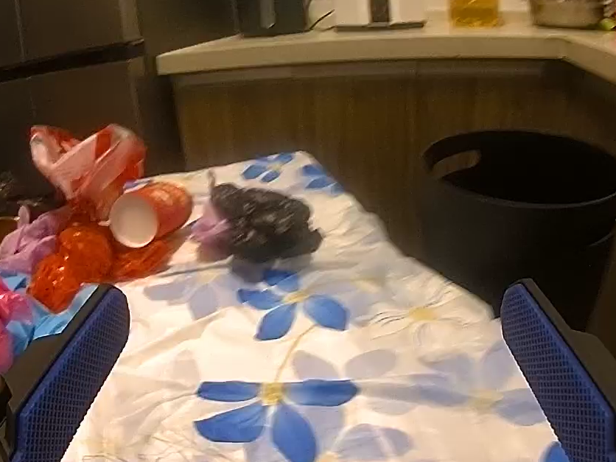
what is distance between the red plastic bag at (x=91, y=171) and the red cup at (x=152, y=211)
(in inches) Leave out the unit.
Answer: 2.7
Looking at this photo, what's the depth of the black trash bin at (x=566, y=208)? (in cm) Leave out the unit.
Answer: 32.5
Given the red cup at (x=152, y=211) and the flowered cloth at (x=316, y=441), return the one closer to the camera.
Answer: flowered cloth
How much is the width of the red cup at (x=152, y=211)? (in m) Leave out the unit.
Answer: 0.051
